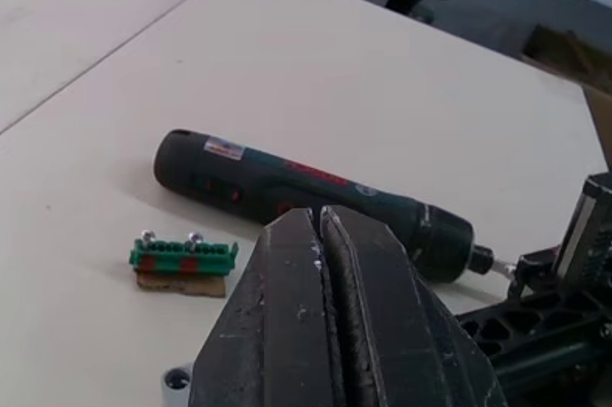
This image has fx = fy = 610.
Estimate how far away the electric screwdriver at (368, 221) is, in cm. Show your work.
True span ≈ 18.5 cm
Endpoints: (159, 151), (493, 264)
Span in pixels = √((493 - 159)² + (264 - 151)²) = 353 px
Distance = focal length × true span / span in pixels = 610 × 18.5 / 353 = 32.0 cm
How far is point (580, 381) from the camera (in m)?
0.19
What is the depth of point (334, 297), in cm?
7.4
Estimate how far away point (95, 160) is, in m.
0.33
